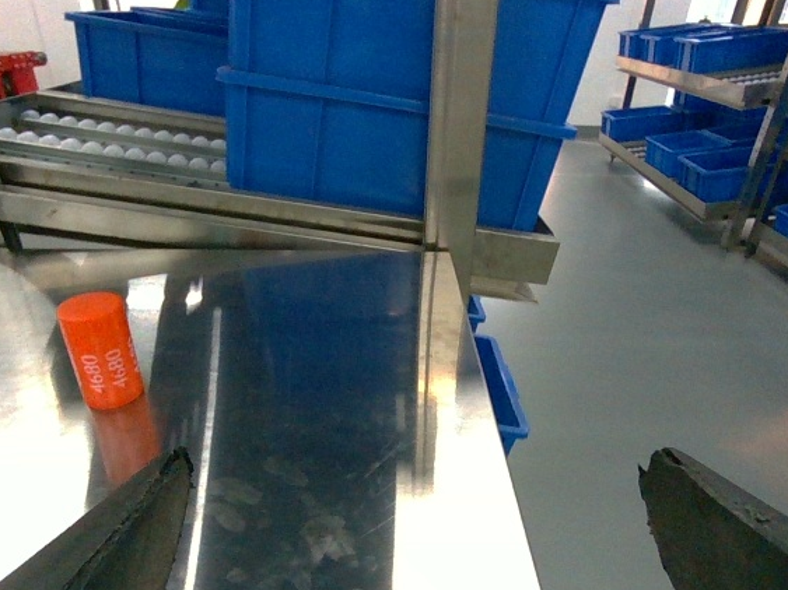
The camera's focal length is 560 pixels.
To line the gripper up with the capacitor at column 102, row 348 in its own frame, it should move 207 mm to the left and 147 mm down.
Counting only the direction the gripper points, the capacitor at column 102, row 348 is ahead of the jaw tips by 279 mm.
